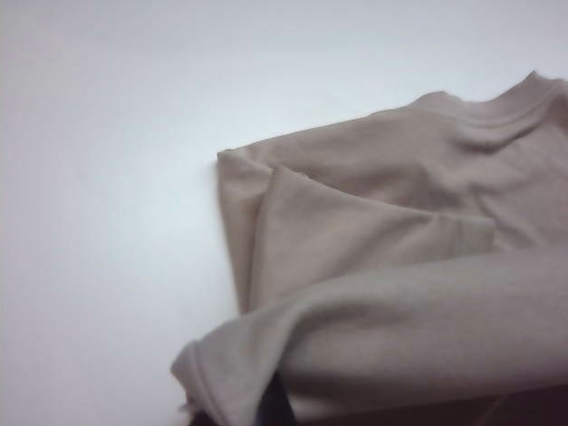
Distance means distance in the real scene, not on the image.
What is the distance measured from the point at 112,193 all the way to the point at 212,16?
6.47 inches

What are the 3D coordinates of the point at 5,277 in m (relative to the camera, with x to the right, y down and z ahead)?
(-0.151, 0.035, 0.226)

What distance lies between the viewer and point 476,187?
0.994 ft

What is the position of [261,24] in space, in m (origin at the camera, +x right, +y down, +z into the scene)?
(-0.018, -0.151, 0.330)

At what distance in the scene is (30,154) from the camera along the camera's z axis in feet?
0.837

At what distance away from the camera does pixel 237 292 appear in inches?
9.60

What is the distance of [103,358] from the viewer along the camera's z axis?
220 mm

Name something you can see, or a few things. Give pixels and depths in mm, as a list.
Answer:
- sleeve (355, 239): 251 mm

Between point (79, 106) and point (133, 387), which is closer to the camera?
point (133, 387)

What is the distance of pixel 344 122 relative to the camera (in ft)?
0.960

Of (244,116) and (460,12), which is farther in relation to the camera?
(460,12)

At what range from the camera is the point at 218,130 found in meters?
0.286

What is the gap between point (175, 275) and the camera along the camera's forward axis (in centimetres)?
24.3

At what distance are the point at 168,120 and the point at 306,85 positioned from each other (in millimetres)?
108

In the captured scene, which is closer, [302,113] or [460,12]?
[302,113]

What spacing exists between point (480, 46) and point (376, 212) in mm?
218

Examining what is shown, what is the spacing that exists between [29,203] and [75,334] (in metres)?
0.083

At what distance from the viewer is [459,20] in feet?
1.240
